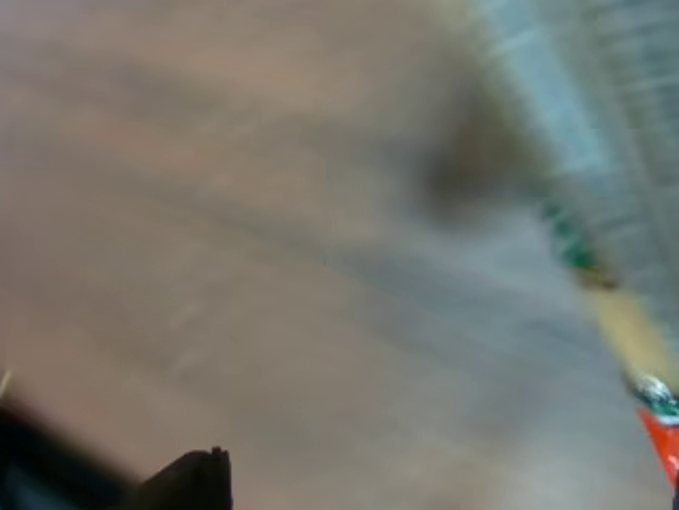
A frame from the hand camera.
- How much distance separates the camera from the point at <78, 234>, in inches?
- 6.8 inches
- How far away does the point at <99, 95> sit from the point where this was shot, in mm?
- 134 millimetres
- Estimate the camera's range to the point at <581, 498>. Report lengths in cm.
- 12.9 centimetres
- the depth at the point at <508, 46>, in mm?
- 84 millimetres
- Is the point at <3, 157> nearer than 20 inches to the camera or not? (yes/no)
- yes
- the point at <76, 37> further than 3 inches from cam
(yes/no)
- yes
